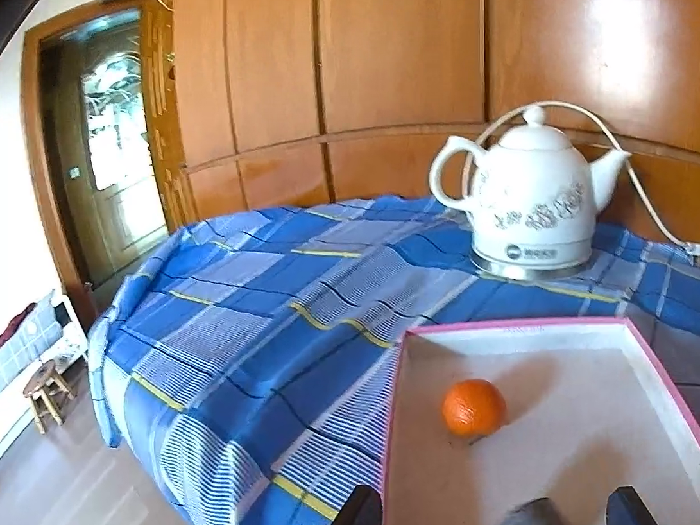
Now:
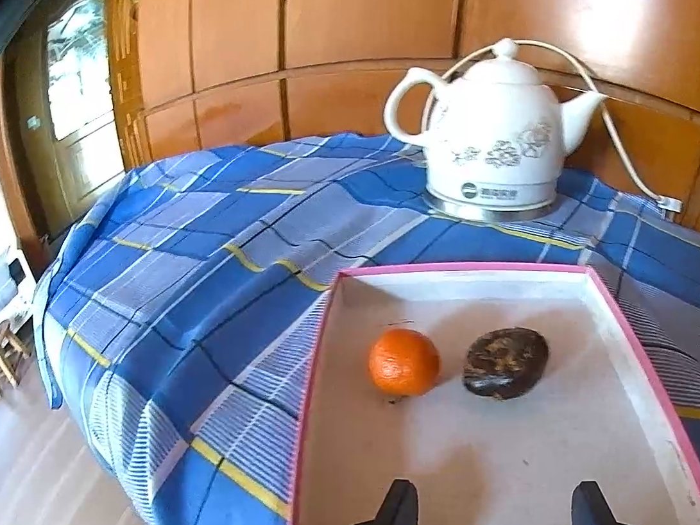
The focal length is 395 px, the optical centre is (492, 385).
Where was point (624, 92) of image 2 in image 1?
[645, 145]
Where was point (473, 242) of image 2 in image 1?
[521, 300]
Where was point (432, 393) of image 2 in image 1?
[497, 434]
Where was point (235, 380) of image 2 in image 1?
[311, 425]
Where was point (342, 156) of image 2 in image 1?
[389, 219]
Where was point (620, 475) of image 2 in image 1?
[662, 497]
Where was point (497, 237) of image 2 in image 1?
[542, 295]
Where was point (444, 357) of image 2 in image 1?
[509, 403]
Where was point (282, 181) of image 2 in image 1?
[334, 243]
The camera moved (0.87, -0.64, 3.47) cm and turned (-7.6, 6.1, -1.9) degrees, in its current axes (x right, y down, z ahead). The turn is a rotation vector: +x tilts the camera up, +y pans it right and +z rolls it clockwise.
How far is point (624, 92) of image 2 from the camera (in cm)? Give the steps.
Same point in image 1: (645, 145)
Lens distortion: too large to triangulate
Depth ≈ 39.7 cm
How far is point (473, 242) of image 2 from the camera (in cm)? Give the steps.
Same point in image 1: (521, 300)
Lens distortion: too large to triangulate
Depth ≈ 34.8 cm
